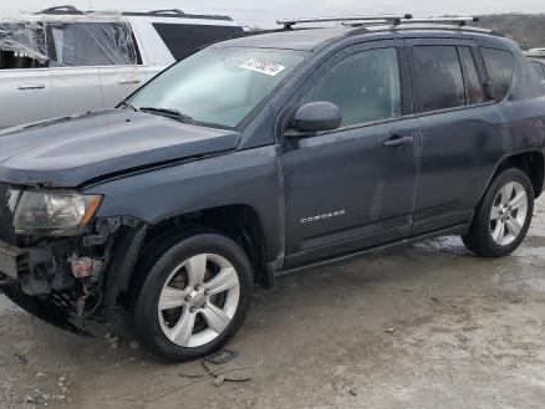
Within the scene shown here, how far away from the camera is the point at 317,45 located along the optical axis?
406cm

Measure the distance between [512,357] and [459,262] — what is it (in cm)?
165

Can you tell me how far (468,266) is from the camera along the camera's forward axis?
533 centimetres

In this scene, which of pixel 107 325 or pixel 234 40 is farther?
pixel 234 40

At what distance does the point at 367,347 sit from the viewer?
12.7 ft

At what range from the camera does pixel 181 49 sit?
760 cm

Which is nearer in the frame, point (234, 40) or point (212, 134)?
point (212, 134)

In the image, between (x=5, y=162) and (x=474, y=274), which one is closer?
(x=5, y=162)

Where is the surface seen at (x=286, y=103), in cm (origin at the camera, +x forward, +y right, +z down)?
(377, 8, -58)

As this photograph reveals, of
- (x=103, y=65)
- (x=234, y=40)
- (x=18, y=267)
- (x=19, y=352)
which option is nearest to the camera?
(x=18, y=267)

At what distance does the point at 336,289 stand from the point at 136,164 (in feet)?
6.86

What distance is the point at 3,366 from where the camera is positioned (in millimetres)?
3481

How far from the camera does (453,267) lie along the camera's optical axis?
5290 millimetres

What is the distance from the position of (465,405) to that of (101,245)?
197cm

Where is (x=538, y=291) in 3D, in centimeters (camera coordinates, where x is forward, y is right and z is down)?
(485, 192, 63)

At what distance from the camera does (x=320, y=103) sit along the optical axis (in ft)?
12.1

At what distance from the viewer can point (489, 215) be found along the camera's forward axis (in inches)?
205

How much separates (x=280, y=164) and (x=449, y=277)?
2.05 meters

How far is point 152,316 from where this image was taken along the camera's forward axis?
3303 millimetres

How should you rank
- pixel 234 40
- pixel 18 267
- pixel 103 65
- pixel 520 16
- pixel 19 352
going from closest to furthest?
1. pixel 18 267
2. pixel 19 352
3. pixel 234 40
4. pixel 103 65
5. pixel 520 16

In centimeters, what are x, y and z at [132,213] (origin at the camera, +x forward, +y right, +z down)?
(313, -69, 4)

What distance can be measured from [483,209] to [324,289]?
1.41 m

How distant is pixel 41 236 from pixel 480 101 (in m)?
3.38
